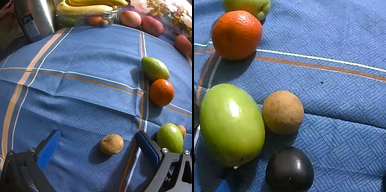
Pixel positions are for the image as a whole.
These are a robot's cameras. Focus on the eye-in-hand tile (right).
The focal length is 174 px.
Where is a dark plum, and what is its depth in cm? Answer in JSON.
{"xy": [289, 169], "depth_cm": 9.0}
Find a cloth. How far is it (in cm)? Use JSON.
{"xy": [338, 24], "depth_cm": 13.1}
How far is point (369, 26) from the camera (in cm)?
12.9
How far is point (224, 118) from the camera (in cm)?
8.1
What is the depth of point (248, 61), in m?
0.13
